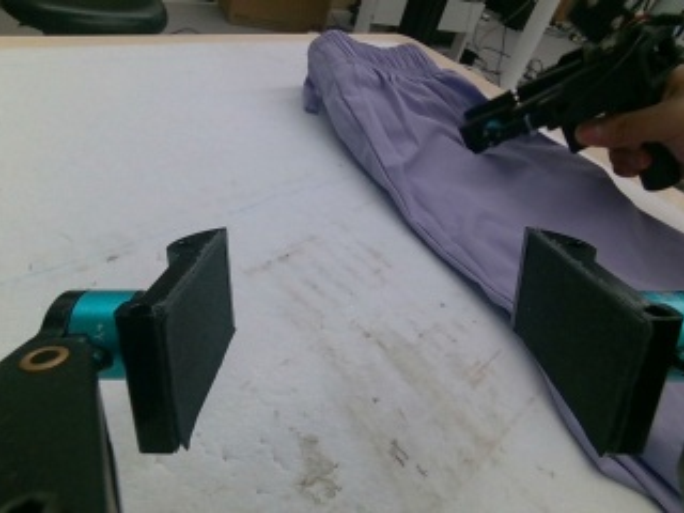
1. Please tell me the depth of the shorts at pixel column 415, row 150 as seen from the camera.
It's about 32.0 centimetres away.
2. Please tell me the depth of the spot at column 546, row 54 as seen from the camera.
It's about 314.2 centimetres away.
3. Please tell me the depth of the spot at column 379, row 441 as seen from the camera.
It's about 16.4 centimetres away.
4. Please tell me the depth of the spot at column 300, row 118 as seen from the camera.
It's about 33.3 centimetres away.
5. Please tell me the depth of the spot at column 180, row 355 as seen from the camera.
It's about 7.7 centimetres away.
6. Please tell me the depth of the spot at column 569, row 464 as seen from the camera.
It's about 17.9 centimetres away.
